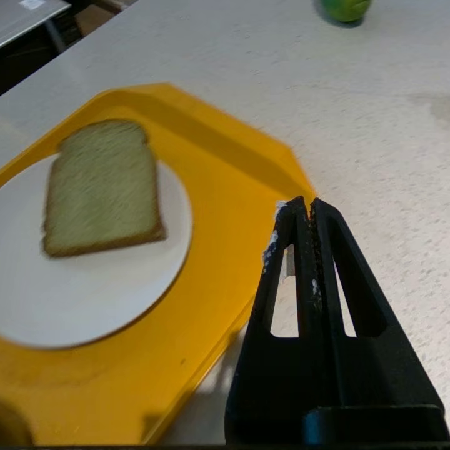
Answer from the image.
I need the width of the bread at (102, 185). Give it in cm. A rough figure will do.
Roughly 11 cm
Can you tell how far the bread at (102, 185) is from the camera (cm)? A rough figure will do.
Roughly 38 cm
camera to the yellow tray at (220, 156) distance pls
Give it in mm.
Roughly 432 mm
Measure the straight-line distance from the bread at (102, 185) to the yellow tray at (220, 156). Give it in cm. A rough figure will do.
Roughly 12 cm
